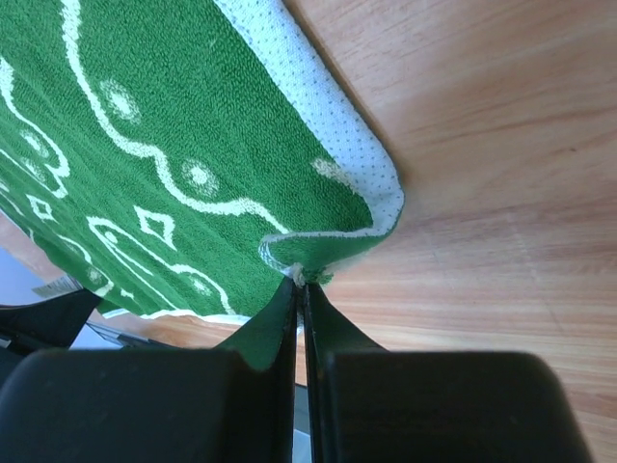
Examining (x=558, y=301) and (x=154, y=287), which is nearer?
(x=558, y=301)

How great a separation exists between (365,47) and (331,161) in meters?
0.04

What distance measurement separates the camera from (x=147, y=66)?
0.439ft

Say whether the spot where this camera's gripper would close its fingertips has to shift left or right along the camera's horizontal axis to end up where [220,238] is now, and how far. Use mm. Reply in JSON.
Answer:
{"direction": "left", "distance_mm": 44}

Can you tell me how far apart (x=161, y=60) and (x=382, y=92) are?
0.08 metres

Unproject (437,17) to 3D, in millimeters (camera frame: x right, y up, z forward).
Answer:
(29, 47, 81)

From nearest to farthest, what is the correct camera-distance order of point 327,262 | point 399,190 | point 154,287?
point 399,190 → point 327,262 → point 154,287

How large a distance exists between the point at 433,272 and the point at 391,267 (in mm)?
17

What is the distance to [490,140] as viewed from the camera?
94 millimetres

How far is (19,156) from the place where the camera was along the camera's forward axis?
27.1 cm

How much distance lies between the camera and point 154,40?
12.4 centimetres

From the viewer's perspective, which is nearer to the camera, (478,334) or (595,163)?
(595,163)

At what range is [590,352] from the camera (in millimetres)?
127

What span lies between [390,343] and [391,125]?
4.98 inches

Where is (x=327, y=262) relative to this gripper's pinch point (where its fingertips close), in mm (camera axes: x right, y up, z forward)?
(10, 8, -6)

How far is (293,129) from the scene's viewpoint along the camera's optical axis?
0.393 ft

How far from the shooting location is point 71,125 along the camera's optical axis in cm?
19.4

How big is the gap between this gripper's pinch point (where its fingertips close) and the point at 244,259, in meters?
0.06

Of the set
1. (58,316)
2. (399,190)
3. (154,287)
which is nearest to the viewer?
(399,190)

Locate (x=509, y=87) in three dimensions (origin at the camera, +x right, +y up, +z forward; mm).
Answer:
(46, 32, 83)

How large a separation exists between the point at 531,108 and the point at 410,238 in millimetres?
59

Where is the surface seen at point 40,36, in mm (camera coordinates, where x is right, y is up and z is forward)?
(-111, 81, 155)

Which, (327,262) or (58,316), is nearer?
(327,262)

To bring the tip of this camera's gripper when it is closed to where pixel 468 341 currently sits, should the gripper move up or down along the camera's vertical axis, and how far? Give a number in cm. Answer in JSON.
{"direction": "down", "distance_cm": 2.8}

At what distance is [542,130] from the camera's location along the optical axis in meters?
0.09

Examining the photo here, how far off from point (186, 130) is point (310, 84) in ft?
0.21

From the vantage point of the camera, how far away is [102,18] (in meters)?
0.13
